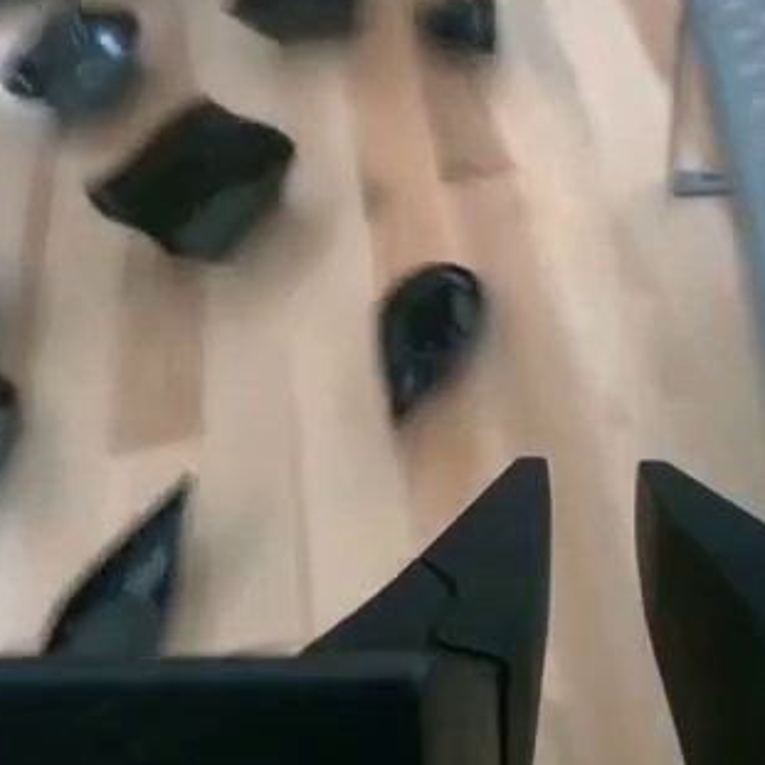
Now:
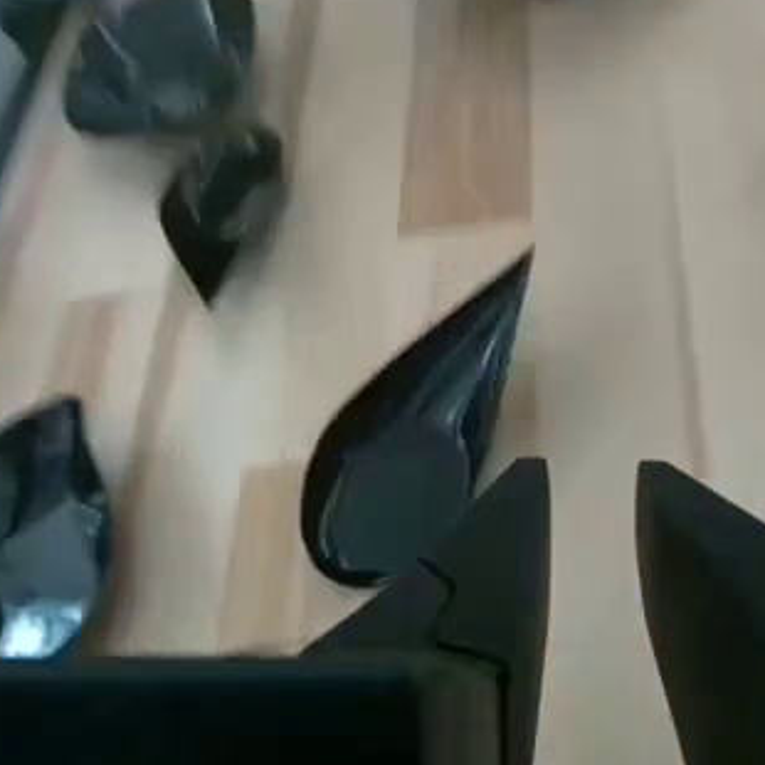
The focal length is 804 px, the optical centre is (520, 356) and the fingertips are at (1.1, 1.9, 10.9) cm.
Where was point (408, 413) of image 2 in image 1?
[111, 589]
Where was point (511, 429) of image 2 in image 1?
[187, 594]
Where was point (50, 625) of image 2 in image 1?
out of view
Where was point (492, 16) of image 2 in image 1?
[178, 275]
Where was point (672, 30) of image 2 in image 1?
[301, 290]
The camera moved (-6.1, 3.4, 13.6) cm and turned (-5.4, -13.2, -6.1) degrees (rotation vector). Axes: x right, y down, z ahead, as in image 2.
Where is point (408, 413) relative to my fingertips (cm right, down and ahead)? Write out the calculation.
Match in image 1: (111, 589)
Lens distortion: small
Without the rotation = (111, 589) rotated by (5.4, 13.2, 6.1) degrees = (313, 462)
Disparity in x = 313 - 408 = -95 px
Pixels from centre = 313 - 520 = -207 px
Depth = (focal length * move right - pixels from centre * move ahead) / disparity = (804 * (-6.1) - (-207) * 13.6) / (-95) = (-4904.4 - (-2815.2)) / (-95) = -2089.2 / (-95) = 22.0 cm
Right of the camera = (x - centre x) * depth / focal length = (408 - 520) * 22.0 / 804 = -3.1 cm
Down from the camera = (y - centre y) * depth / focal length = (413 - 356) * 22.0 / 804 = 1.6 cm
From the fingertips = (right, down, depth) - fingertips = (-3.1, 1.6, 22.0) - (1.1, 1.9, 10.9) = (-4.2, -0.3, 11.1) cm
Is that point where the fingertips would close? no
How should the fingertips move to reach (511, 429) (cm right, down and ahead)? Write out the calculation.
Match in image 1: (187, 594)
Lens distortion: small
Without the rotation = (187, 594) rotated by (5.4, 13.2, 6.1) degrees = (376, 477)
Disparity in x = 376 - 511 = -135 px
Pixels from centre = 376 - 520 = -144 px
Depth = (focal length * move right - pixels from centre * move ahead) / disparity = (804 * (-6.1) - (-144) * 13.6) / (-135) = (-4904.4 - (-1958.4)) / (-135) = -2946 / (-135) = 21.8 cm
Right of the camera = (x - centre x) * depth / focal length = (511 - 520) * 21.8 / 804 = -0.2 cm
Down from the camera = (y - centre y) * depth / focal length = (429 - 356) * 21.8 / 804 = 2.0 cm
From the fingertips = (right, down, depth) - fingertips = (-0.2, 2.0, 21.8) - (1.1, 1.9, 10.9) = (-1.3, 0.1, 10.9) cm
Is that point where the fingertips would close? no
